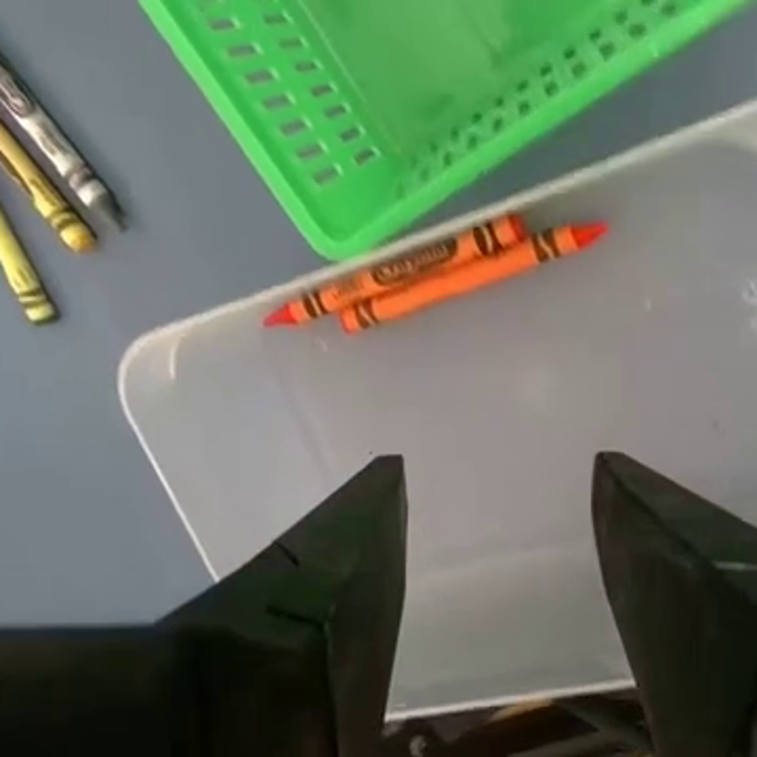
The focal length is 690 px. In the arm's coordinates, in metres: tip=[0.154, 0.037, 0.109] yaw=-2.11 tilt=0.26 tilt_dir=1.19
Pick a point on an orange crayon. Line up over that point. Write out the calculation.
Orange crayon: at (558, 242)
Spot straight below the gripper: (564, 299)
Offset right in the picture ≈ -0.002 m
Offset up in the picture ≈ 0.019 m
Picture right, in the arm's axes = (cos(yaw), sin(yaw)) = (cos(-2.11), sin(-2.11)) = (-0.513, -0.858)
Picture up, in the arm's axes = (-sin(yaw), cos(yaw)) = (0.858, -0.513)
Move = offset right · picture right + offset up · picture up = -0.002 · (-0.513, -0.858) + 0.019 · (0.858, -0.513) = (0.017, -0.008) m
Goal = tip + move = (0.154, 0.037) + (0.017, -0.008) = (0.171, 0.029) m
Distance to move = √(0.017² + (-0.008)²) = 0.019 m
Lined up already (within 0.02 m)? 0.019 < 0.02, so yes
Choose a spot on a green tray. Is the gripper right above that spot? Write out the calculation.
Green tray: at (381, 95)
Spot straight below the gripper: (564, 299)
Offset right in the picture ≈ -0.055 m
Offset up in the picture ≈ 0.058 m
Picture right, in the arm's axes = (cos(yaw), sin(yaw)) = (cos(-2.11), sin(-2.11)) = (-0.513, -0.858)
Picture up, in the arm's axes = (-sin(yaw), cos(yaw)) = (0.858, -0.513)
Move = offset right · picture right + offset up · picture up = -0.055 · (-0.513, -0.858) + 0.058 · (0.858, -0.513) = (0.078, 0.017) m
Goal = tip + move = (0.154, 0.037) + (0.078, 0.017) = (0.232, 0.054) m
Distance to move = √(0.078² + 0.017²) = 0.080 m
Lined up (within 0.02 m)? 0.080 ≥ 0.02, so no
